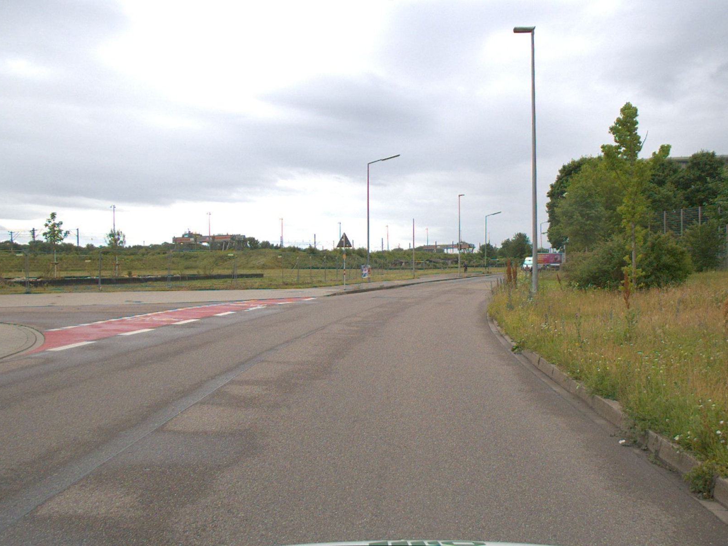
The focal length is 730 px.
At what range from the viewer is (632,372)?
24.0 ft

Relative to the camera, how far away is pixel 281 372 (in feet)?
31.5

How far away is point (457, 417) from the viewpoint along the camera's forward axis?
6.90 m

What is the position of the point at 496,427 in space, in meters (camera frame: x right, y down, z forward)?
(1.18, 1.31, 6.51)

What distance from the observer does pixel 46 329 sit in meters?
15.9

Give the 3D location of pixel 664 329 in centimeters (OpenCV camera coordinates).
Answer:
(425, 77, 1027)

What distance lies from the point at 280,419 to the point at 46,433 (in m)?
1.95

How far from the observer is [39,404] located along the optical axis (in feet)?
25.0

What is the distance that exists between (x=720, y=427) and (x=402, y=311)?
1585 centimetres

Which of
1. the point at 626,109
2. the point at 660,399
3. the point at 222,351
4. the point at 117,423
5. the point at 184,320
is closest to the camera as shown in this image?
the point at 660,399

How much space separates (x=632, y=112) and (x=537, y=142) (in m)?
2.97

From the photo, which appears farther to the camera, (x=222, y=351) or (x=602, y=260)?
(x=602, y=260)

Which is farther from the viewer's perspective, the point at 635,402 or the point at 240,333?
the point at 240,333

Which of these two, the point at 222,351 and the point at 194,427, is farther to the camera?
the point at 222,351

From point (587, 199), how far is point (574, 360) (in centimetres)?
4584

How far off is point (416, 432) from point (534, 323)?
654 centimetres

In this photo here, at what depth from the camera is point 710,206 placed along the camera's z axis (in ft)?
90.2

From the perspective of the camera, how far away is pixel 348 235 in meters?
38.7

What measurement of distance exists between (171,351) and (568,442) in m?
7.73

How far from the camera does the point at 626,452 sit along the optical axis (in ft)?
18.6

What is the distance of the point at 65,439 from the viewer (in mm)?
6055

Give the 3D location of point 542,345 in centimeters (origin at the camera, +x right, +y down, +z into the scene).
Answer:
(270, 104, 1106)

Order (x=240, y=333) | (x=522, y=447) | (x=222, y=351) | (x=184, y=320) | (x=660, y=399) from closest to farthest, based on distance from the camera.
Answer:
(x=522, y=447) → (x=660, y=399) → (x=222, y=351) → (x=240, y=333) → (x=184, y=320)
